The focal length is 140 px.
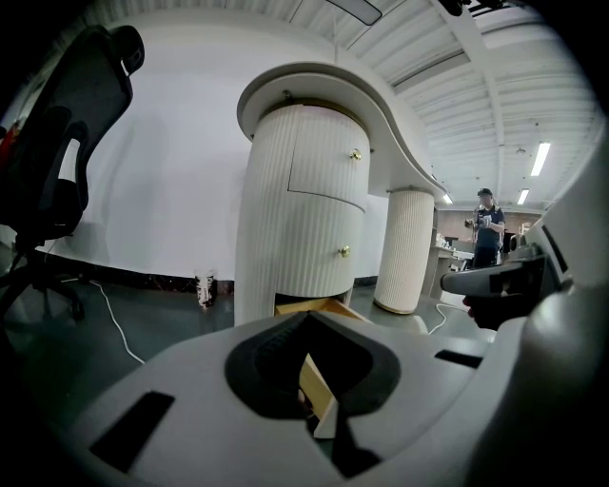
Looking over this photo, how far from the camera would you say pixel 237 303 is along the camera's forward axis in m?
0.370

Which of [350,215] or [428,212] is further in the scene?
[428,212]

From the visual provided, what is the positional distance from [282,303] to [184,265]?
57.6 centimetres

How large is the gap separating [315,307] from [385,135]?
1.948 feet

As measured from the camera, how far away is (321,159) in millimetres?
274

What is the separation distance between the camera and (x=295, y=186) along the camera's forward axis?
0.912 ft

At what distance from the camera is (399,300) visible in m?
0.692

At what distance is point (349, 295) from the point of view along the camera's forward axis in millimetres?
445

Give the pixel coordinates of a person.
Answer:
(487, 227)

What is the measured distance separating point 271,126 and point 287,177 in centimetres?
15.8

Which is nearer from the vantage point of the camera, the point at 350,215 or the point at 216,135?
the point at 350,215

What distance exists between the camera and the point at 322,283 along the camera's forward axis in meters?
0.309

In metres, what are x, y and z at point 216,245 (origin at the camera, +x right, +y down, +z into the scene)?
(-0.434, 0.009, 0.648)

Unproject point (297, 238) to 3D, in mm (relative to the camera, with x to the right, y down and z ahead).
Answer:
(-13, -12, 290)

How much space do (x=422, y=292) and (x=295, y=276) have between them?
52.63 inches

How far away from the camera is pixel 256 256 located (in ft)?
1.027

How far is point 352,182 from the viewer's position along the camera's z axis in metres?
0.305

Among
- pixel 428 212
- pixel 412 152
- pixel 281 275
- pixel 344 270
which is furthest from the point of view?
pixel 428 212
